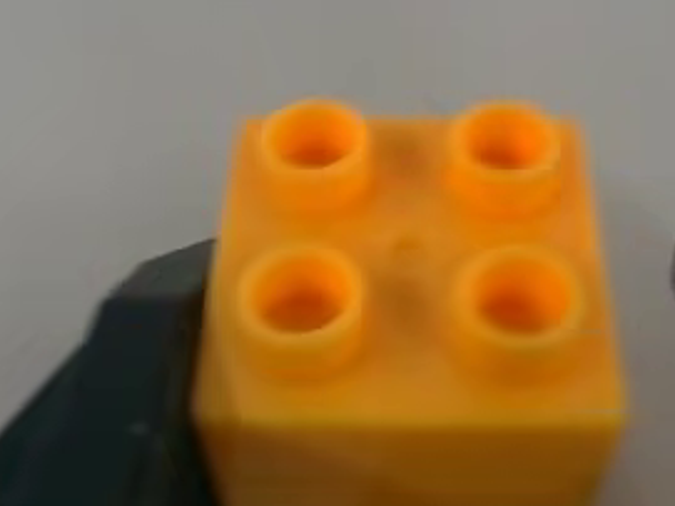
1. How distant is the orange-yellow cube at (414, 362) from point (247, 148)? I need it in cm.
About 3 cm.
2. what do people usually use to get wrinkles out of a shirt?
an iron
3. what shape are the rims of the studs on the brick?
round, like little rings
4. Camera distance of point (272, 310)? I need it in cm.
About 8 cm.
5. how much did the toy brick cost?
i can't tell what it cost from a photo.
6. What depth would a depth sensor at the camera report for point (260, 302)? I need it in cm.
About 8 cm.
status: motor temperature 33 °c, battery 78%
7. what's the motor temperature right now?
the motor temperature is 33 °c.
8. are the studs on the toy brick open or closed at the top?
they're open at the top.
